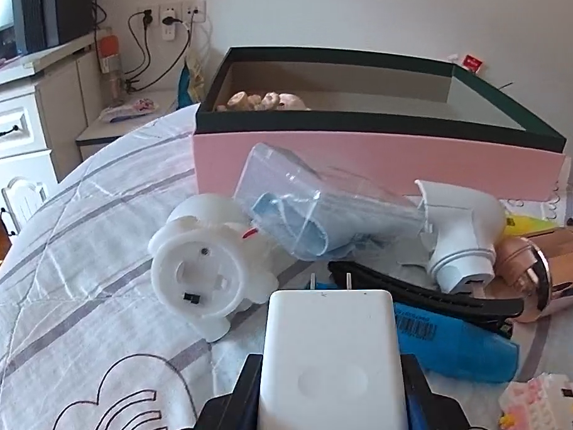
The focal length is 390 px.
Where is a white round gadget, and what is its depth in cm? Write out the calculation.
Position in the image: (205, 273)
Edge pixels: (166, 304), (250, 227)
Size in the image = √((250 − 166)² + (304 − 227)²) = 114 px
Physical size ≈ 4.6 cm
Depth = focal length × physical size / size in the image = 390 × 4.6 / 114 = 15.7 cm
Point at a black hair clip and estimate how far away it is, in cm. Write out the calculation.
Position in the image: (425, 295)
Edge pixels: (330, 277), (512, 318)
Size in the image = √((512 − 330)² + (318 − 277)²) = 187 px
Physical size ≈ 8.5 cm
Depth = focal length × physical size / size in the image = 390 × 8.5 / 187 = 17.7 cm
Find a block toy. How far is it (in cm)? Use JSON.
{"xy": [557, 412], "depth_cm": 11.6}
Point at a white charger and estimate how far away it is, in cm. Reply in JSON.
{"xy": [331, 349], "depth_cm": 10.5}
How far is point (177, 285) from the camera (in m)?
0.14
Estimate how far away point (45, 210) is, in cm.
22.0
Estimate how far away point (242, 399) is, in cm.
8.9
